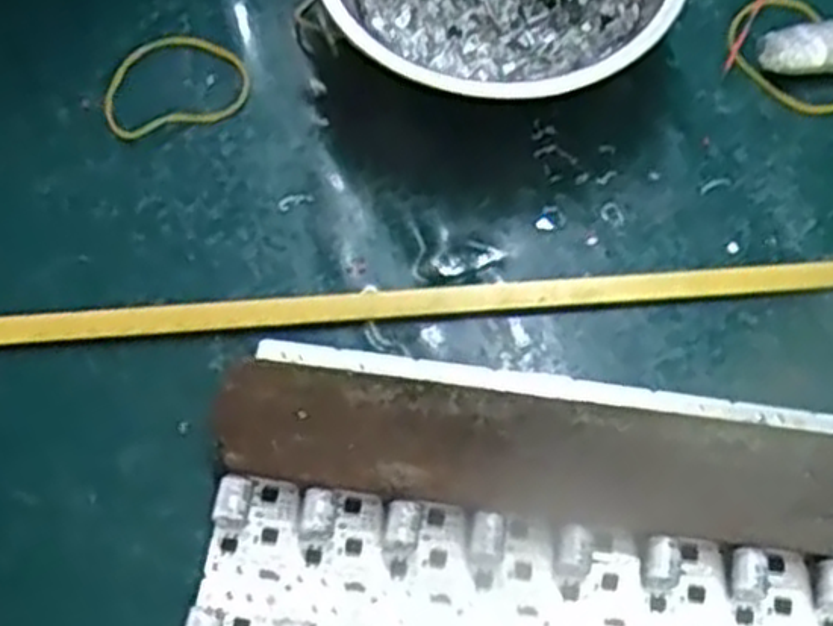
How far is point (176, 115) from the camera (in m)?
0.374
